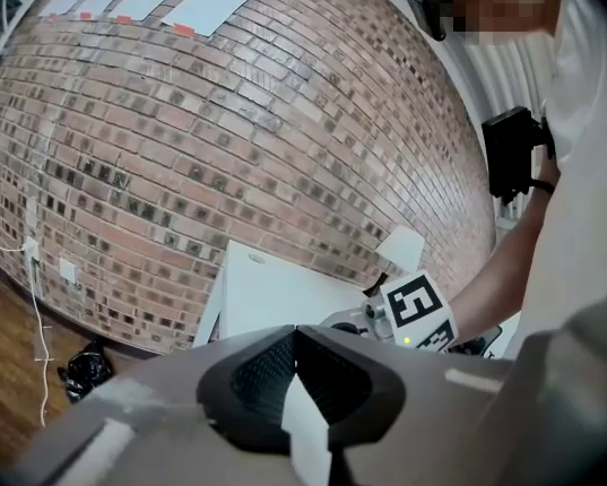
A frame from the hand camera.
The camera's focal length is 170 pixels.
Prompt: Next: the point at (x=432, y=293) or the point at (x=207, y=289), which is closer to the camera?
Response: The point at (x=432, y=293)

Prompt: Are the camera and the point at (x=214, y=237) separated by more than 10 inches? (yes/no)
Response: Yes

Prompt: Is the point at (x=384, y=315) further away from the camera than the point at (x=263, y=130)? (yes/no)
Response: No

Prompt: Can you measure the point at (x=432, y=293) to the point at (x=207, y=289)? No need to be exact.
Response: 27 inches

